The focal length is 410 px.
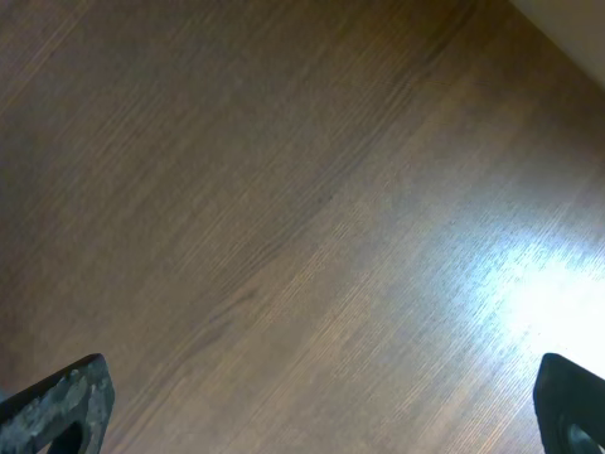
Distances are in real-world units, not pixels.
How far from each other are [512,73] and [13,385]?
1.818 ft

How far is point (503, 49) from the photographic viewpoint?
38.9 cm

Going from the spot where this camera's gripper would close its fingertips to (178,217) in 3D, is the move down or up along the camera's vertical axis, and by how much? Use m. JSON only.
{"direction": "up", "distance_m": 0.043}

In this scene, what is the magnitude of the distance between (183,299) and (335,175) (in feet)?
0.60

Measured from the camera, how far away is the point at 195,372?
38.9cm

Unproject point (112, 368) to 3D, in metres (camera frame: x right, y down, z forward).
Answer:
(-0.174, 0.131, 0.386)

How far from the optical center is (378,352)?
1.296ft

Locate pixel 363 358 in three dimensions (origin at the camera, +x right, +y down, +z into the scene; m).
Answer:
(0.060, 0.128, 0.395)

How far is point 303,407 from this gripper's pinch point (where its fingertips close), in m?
0.33

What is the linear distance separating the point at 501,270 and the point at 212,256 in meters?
0.28

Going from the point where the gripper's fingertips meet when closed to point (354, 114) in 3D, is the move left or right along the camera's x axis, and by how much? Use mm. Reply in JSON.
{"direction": "right", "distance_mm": 45}

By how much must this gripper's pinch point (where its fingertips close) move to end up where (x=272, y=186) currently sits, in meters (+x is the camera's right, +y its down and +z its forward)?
(-0.033, -0.073, 0.291)

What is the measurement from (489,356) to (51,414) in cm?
41.0

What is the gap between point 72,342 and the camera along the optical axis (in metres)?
0.38

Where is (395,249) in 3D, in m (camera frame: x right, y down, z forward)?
(0.090, 0.021, 0.392)

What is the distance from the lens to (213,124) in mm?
382

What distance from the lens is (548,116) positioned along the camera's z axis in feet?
1.29

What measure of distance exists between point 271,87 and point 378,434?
0.35 m

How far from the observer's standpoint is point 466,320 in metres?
0.40

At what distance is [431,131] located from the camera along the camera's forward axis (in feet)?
1.28

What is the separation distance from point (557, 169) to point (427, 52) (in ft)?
0.58

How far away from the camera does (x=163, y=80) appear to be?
1.243 feet
